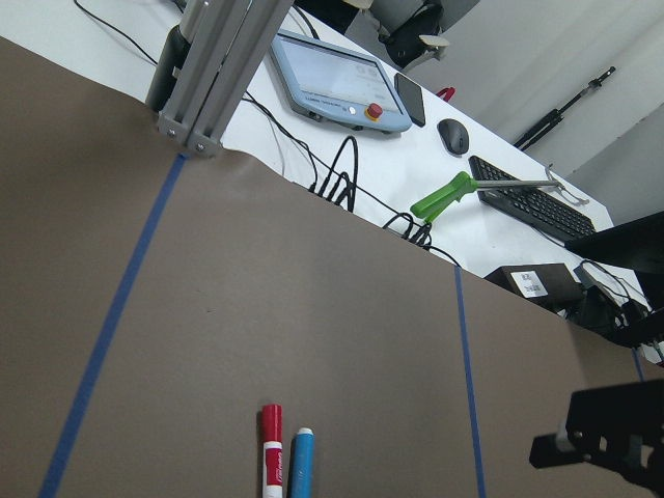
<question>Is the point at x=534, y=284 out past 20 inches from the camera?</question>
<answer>Yes</answer>
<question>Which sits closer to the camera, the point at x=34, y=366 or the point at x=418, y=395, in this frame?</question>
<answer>The point at x=34, y=366</answer>
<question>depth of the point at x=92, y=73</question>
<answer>26.4 inches</answer>
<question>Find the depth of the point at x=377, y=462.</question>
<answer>17.8 inches</answer>
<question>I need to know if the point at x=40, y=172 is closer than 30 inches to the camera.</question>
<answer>Yes</answer>
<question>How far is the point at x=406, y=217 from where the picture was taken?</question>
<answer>32.9 inches</answer>
